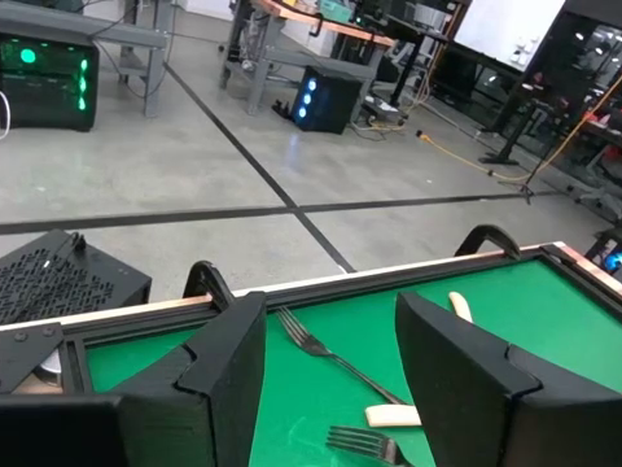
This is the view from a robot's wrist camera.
Question: Not the pixel distance, the real one: how far is the dark fork seen at 320,350 from pixel 460,84?
Answer: 5.51 m

Question: Pixel 183,79 is how far from the camera?
Answer: 3.39 m

Question: Find the depth of pixel 104,219.
Answer: 1.72 m

Question: Depth to the dark fork seen at 320,350, please.
Answer: 0.46 m

Question: How much further away from here is pixel 460,84 than pixel 600,105?
Answer: 1.72 m

Question: Quick one: depth of pixel 169,73?
Answer: 3.41 m

Question: Please identify which of pixel 165,265 and pixel 358,127 is nearest the camera.
Answer: Pixel 165,265

